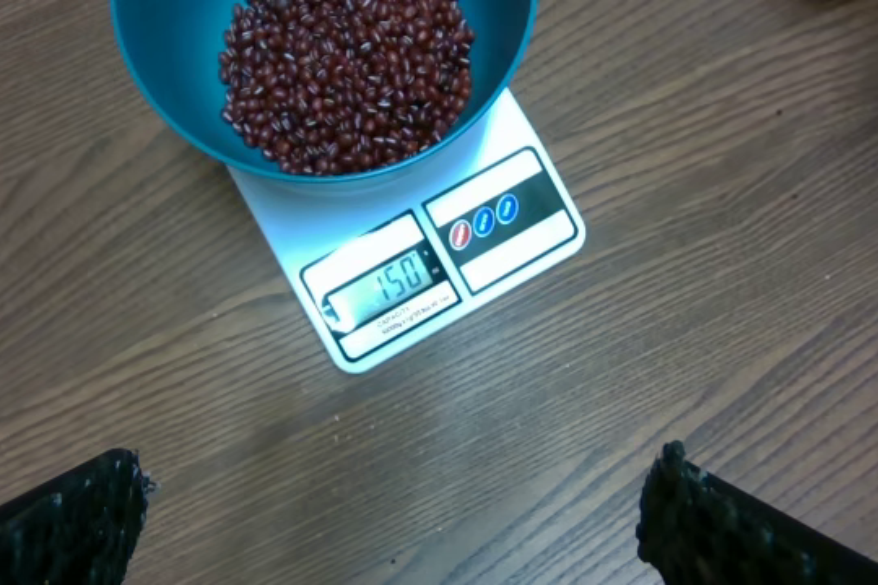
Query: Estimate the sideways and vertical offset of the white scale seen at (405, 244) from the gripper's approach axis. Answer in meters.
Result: 0.002 m to the right, 0.026 m down
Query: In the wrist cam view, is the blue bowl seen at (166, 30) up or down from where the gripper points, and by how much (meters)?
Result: 0.075 m up
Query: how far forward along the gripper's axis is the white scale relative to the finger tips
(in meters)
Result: approximately 0.189 m
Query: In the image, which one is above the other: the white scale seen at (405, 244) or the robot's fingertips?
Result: the white scale seen at (405, 244)
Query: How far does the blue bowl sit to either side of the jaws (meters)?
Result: 0.102 m to the left
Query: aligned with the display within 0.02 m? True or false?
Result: false
